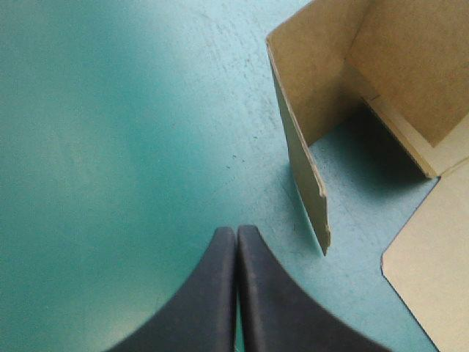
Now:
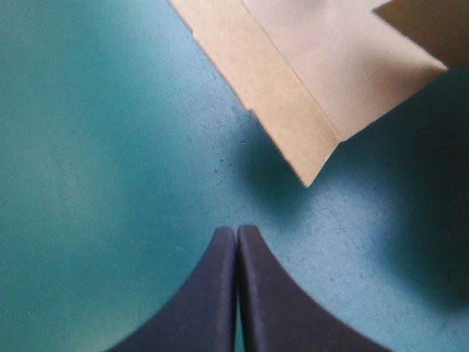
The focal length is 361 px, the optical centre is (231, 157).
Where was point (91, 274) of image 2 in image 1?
[108, 271]
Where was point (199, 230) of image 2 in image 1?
[213, 227]
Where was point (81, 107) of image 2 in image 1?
[90, 102]
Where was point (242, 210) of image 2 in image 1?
[256, 206]
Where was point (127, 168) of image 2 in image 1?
[139, 164]
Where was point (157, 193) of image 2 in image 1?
[170, 190]
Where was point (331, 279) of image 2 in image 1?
[346, 276]
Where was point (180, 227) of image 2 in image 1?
[194, 224]
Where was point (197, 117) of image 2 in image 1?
[208, 111]
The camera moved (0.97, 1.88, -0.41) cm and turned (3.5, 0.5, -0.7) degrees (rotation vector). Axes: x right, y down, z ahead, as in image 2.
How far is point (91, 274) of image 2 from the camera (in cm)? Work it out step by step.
In image 1: (108, 271)
Lens distortion: small
Without the rotation = (108, 271) rotated by (-3.5, -0.5, 0.7) degrees = (100, 295)
Shift in y = 295 - 274 = 21 px
Pixels from centre = 295 - 157 = 138 px
Depth = (focal length * move down - pixels from centre * move ahead) / shift = (361 * 1.88 - 138 * (-0.41)) / 21 = (678.68 - (-56.58)) / 21 = 735.26 / 21 = 35.0 cm
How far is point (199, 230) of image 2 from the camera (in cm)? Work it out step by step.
In image 1: (213, 227)
Lens distortion: small
Without the rotation = (213, 227) rotated by (-3.5, -0.5, 0.7) degrees = (209, 250)
Shift in y = 250 - 230 = 20 px
Pixels from centre = 250 - 157 = 93 px
Depth = (focal length * move down - pixels from centre * move ahead) / shift = (361 * 1.88 - 93 * (-0.41)) / 20 = (678.68 - (-38.13)) / 20 = 716.81 / 20 = 35.8 cm
